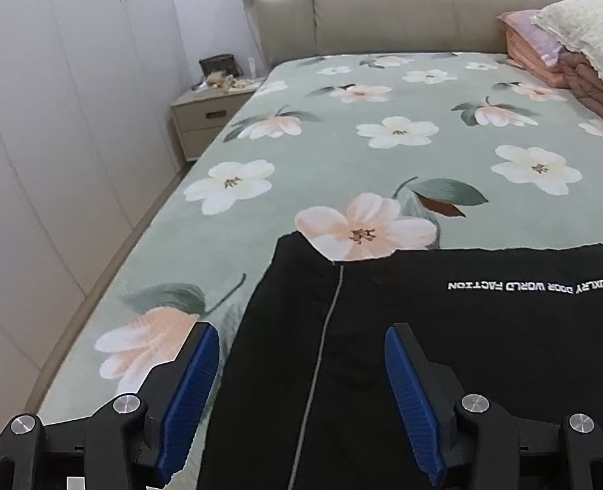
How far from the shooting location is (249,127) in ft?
3.245

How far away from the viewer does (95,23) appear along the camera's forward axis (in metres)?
1.159

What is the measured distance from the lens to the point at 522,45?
1205 millimetres

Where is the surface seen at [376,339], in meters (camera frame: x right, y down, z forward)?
(0.068, 0.086, 0.330)

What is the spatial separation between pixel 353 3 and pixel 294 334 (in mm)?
1636

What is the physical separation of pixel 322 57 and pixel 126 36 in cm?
92.6

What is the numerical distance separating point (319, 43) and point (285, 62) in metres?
0.186

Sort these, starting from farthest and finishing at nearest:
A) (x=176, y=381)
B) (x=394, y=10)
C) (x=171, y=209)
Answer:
(x=394, y=10), (x=171, y=209), (x=176, y=381)

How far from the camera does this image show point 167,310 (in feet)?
1.566

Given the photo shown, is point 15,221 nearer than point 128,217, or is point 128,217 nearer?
point 15,221

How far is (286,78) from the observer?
1380mm

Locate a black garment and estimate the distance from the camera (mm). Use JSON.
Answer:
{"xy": [494, 363], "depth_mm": 276}

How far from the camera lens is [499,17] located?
1.309 meters

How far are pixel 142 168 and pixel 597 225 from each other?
1687mm

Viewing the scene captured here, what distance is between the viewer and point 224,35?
1.842 m

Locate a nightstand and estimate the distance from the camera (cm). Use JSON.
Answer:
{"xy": [203, 114], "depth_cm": 172.4}

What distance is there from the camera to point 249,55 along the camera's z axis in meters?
1.872

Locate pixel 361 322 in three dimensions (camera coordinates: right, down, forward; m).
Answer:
(0.057, 0.073, 0.348)

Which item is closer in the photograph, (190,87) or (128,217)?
(128,217)

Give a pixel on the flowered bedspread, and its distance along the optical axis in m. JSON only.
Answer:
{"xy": [373, 157], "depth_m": 0.747}
